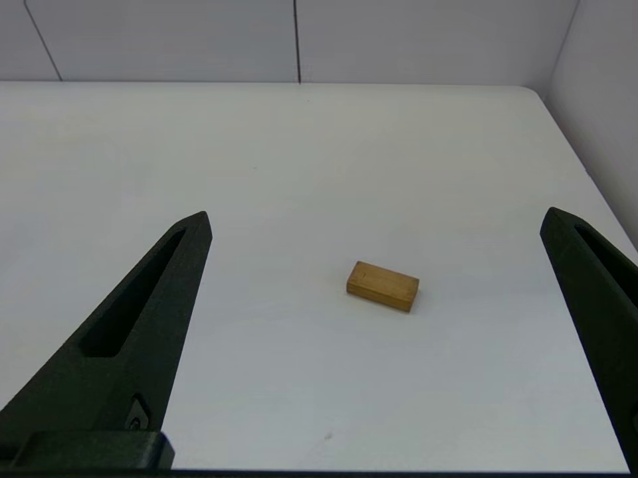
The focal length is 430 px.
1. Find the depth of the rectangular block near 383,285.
~0.353 metres.
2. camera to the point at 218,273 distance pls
~0.394 metres.
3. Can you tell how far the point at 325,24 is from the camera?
~0.601 metres.
